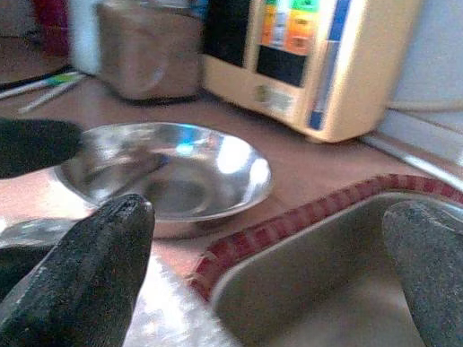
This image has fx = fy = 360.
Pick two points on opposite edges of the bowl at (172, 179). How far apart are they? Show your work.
Real span ~ 14.7 cm
Opposite edges: (58, 179), (271, 179)
Apparent span = 271 - 58 = 213 px
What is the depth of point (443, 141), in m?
0.435
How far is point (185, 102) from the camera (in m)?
0.476
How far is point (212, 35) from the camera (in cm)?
44.5
